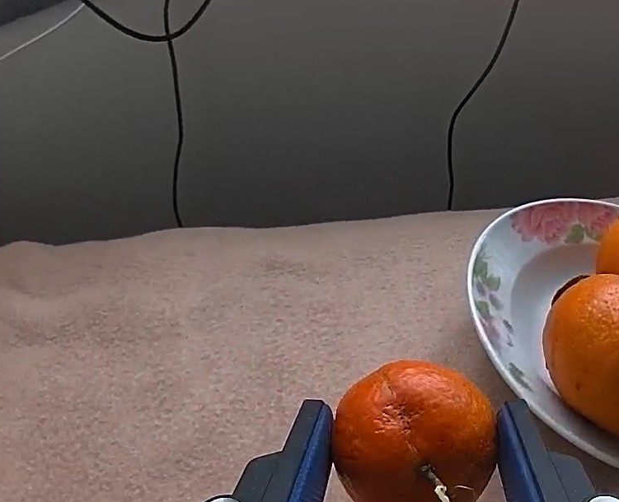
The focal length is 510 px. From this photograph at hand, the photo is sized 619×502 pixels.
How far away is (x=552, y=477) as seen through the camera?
0.08 meters

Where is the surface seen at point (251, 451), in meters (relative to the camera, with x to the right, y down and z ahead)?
(-0.025, 0.077, 0.186)

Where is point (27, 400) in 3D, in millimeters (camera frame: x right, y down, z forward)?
(-131, 63, 198)

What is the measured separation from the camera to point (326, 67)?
0.38 metres

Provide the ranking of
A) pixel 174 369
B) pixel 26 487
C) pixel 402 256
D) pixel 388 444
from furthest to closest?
pixel 402 256 > pixel 174 369 > pixel 26 487 > pixel 388 444

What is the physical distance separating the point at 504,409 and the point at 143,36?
290 millimetres

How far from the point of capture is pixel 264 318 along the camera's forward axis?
237 millimetres

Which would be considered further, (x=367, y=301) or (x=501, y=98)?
(x=501, y=98)

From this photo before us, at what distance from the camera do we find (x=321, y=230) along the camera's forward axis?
29.1 cm

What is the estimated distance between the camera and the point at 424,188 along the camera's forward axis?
454 mm

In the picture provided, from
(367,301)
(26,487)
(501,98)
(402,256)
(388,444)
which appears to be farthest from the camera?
(501,98)

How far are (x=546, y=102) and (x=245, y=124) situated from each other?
0.888 feet

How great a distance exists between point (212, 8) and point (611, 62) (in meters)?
0.36

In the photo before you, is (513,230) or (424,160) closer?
(513,230)

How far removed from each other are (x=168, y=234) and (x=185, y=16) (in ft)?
0.55

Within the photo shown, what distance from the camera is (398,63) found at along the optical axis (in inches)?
14.92

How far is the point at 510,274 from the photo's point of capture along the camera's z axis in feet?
0.76

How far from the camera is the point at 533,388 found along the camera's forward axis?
0.569 feet

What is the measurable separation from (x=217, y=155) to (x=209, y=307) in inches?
7.68

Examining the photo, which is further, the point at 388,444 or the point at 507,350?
the point at 507,350

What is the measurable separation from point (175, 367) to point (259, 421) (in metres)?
0.05

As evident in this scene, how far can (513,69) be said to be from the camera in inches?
15.49

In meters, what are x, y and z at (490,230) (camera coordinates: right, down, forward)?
(0.088, -0.011, 0.239)
